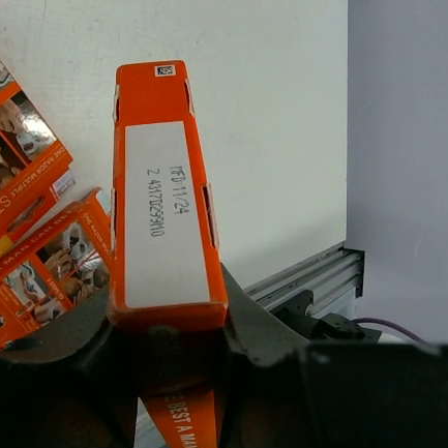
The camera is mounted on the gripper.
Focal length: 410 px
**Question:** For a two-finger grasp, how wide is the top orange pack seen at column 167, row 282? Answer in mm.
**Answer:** 24 mm.

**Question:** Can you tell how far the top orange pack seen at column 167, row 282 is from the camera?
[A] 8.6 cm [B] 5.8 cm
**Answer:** [A]

